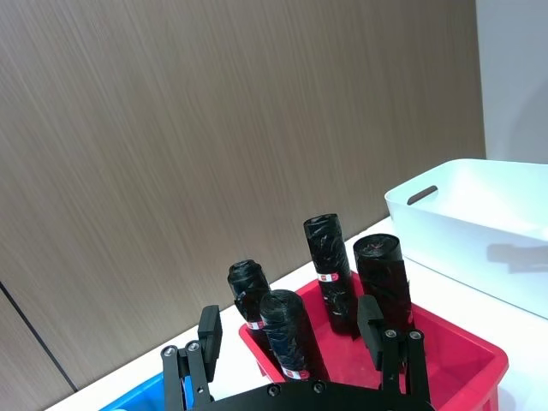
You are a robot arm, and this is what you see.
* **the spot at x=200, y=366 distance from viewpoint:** 6.0 inches
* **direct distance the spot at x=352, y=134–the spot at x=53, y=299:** 22.5 inches
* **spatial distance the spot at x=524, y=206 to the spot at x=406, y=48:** 14.8 inches
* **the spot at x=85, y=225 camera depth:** 19.0 inches
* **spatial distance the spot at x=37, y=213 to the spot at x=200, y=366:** 16.6 inches
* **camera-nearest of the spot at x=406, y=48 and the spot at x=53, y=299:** The spot at x=53, y=299
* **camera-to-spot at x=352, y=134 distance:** 26.0 inches
